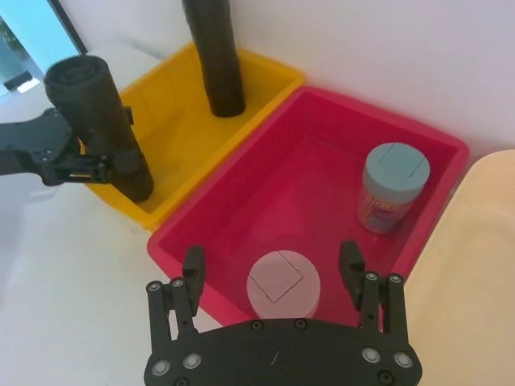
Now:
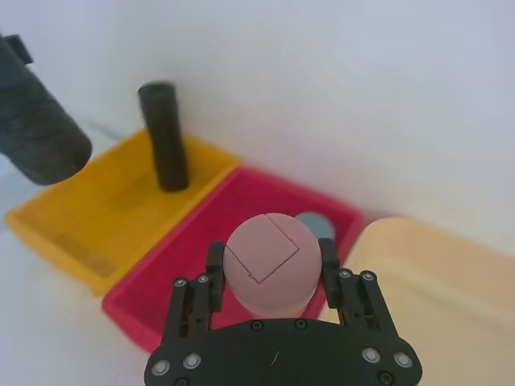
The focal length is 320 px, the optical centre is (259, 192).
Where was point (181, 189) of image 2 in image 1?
[235, 114]
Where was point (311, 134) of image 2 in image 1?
[405, 32]
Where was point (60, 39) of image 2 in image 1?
out of view
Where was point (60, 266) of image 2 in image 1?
[104, 199]
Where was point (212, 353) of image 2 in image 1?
on the gripper
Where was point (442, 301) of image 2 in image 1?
out of view
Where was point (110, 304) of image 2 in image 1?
[155, 247]
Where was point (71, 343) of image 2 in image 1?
[124, 278]
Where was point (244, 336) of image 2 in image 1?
on the gripper
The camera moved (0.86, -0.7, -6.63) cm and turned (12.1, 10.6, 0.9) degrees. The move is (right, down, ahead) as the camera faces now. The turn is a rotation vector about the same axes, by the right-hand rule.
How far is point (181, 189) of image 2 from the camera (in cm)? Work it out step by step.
Same point in image 1: (235, 114)
Lens distortion: small
With the camera's turn undone = (235, 114) rotated by (-12.1, -10.6, -0.9) degrees = (175, 183)
Shift in x = 175 - 181 = -6 px, too small to triangulate
Estimated depth ≈ 48.6 cm
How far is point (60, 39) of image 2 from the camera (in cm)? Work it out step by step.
Same point in image 1: out of view, so can't triangulate
Estimated depth ≈ 51.0 cm
